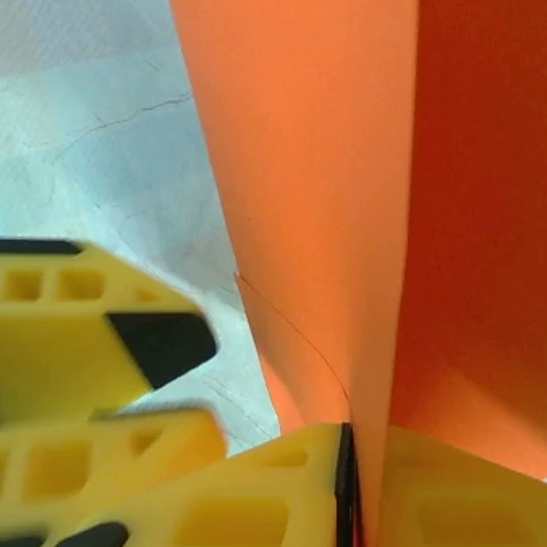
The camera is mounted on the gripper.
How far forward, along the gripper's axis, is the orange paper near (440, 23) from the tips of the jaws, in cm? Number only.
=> 0.7
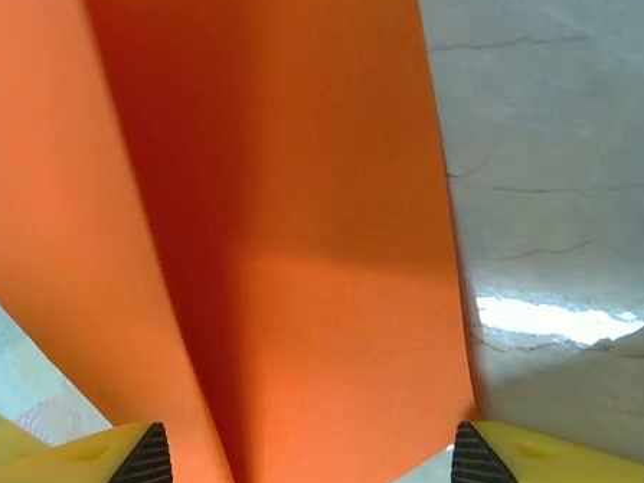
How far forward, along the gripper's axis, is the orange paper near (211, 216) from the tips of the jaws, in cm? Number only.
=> 4.1
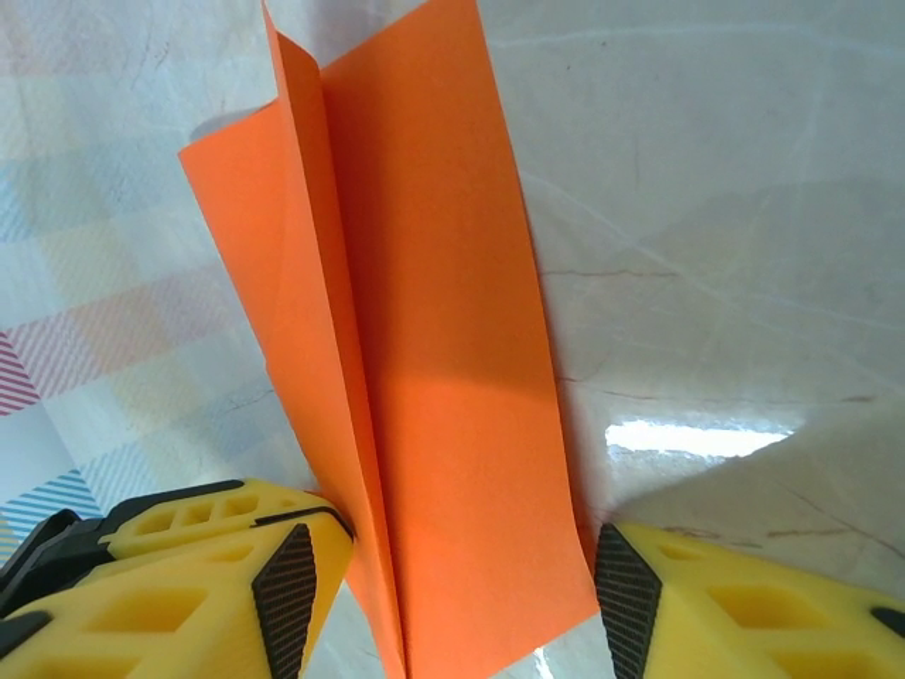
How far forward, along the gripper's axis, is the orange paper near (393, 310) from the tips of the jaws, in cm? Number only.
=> 2.7
